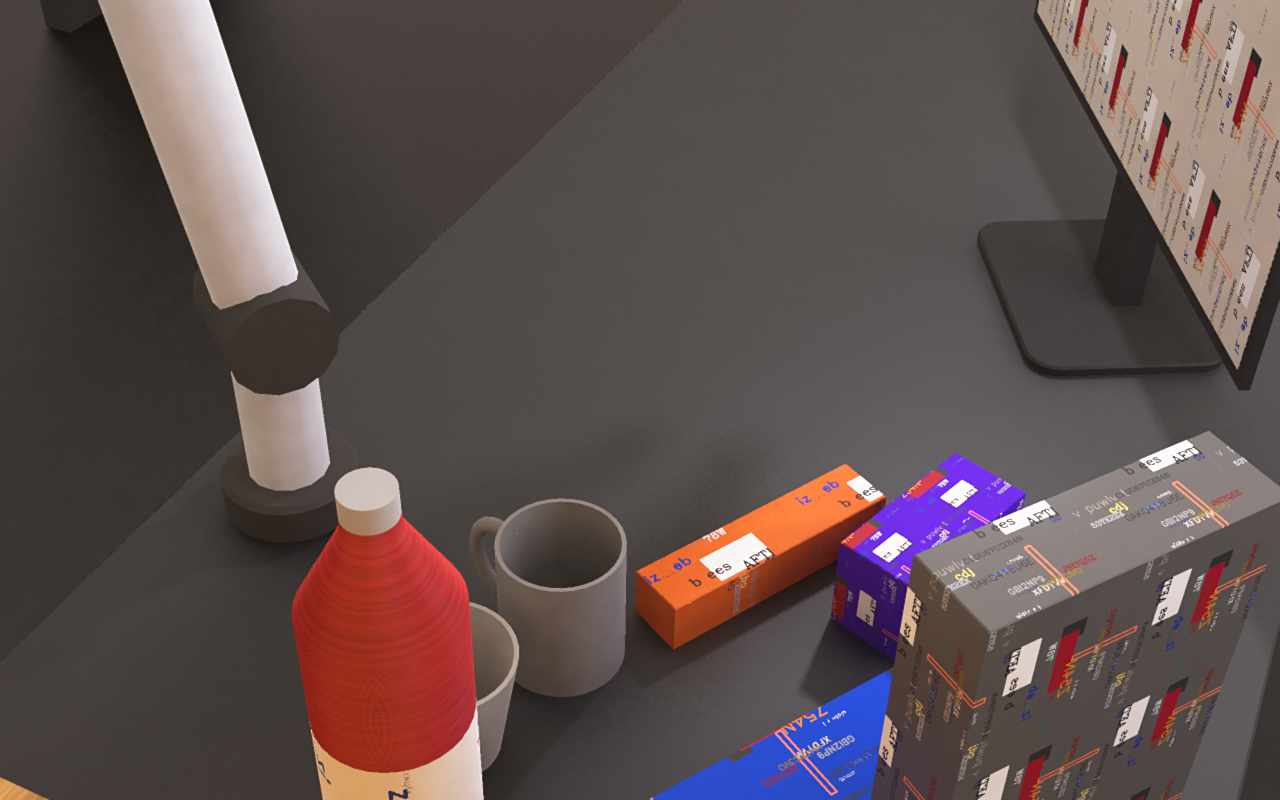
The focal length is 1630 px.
the box seen at column 753, row 556 breadth (millimeters): 57
the mug seen at column 559, row 620 breadth (millimeters): 86
measured distance the mug seen at column 559, row 620 to the monitor seen at column 1175, row 178 (millimeters): 585
camera range to the box seen at column 753, row 556 (millimeters): 1116
the mug seen at column 559, row 620 tip-to-tip length (millimeters): 129
nearest pick (the monitor, the mug seen at column 559, row 620): mug
